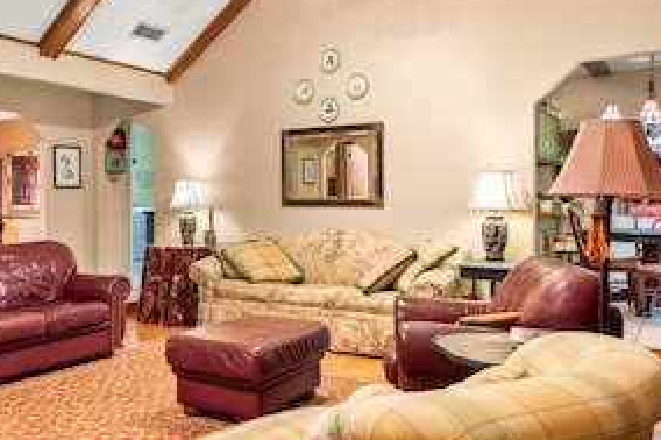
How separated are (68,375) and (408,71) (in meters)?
3.77

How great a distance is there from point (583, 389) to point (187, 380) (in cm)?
262

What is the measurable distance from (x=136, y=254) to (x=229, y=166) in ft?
9.63

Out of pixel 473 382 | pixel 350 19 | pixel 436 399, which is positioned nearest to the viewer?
pixel 436 399

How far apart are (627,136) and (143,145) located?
279 inches

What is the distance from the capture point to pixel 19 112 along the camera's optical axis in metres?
6.59

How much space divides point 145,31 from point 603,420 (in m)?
5.91

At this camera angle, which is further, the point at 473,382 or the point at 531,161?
the point at 531,161

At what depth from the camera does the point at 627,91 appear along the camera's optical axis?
8955mm

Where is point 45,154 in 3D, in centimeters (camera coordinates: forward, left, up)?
(691, 320, 73)

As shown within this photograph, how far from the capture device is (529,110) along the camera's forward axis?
5.54m

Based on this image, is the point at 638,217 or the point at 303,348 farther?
the point at 638,217

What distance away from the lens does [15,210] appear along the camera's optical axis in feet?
32.4

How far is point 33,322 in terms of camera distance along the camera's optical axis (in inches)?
161

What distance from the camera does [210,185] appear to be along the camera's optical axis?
6.95 m

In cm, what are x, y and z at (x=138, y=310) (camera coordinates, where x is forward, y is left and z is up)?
(645, 195, -91)

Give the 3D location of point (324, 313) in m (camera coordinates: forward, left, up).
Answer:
(5.34, 0.09, -0.73)

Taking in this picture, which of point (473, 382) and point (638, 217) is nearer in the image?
point (473, 382)

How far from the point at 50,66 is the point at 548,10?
168 inches

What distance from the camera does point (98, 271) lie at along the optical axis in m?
7.49

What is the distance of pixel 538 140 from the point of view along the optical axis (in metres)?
5.58

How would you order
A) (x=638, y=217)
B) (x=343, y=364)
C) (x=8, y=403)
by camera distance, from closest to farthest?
1. (x=8, y=403)
2. (x=343, y=364)
3. (x=638, y=217)

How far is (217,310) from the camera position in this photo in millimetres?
5780
